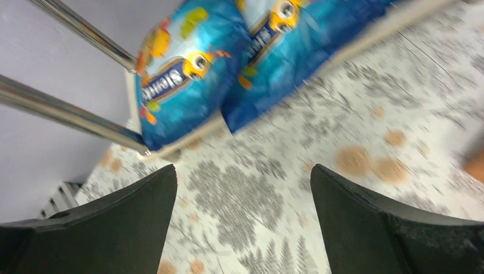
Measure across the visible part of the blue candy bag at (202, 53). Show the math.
Actual span ≈ 17.2 cm
Edges: (138, 109), (243, 19)
Span in the image = √((243 - 138)² + (109 - 19)²) = 138 px
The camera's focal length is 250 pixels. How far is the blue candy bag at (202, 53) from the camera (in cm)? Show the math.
Depth = focal length × actual span / span in the image = 250 × 17.2 / 138 = 31.2 cm
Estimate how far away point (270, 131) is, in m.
0.35
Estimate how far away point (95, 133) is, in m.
0.28
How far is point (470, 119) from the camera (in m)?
0.27
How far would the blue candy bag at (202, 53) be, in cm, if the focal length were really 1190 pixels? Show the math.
Depth = focal length × actual span / span in the image = 1190 × 17.2 / 138 = 148.3 cm
